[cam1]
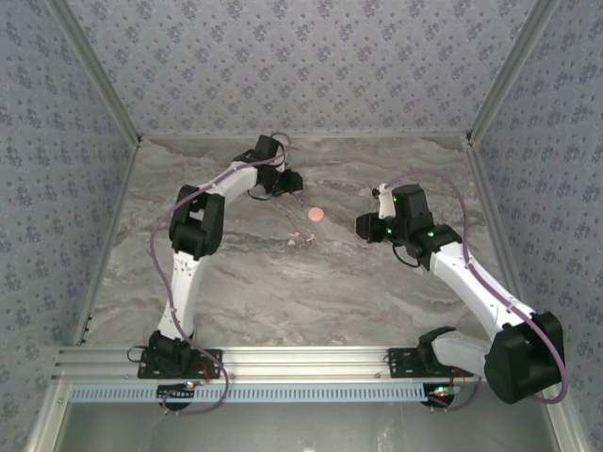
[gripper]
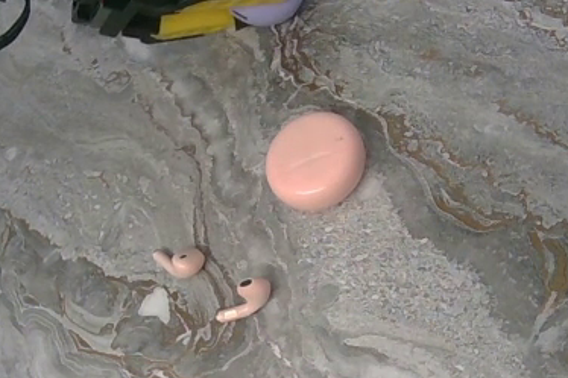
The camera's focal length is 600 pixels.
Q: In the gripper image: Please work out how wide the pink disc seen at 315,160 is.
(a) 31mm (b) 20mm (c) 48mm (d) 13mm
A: c
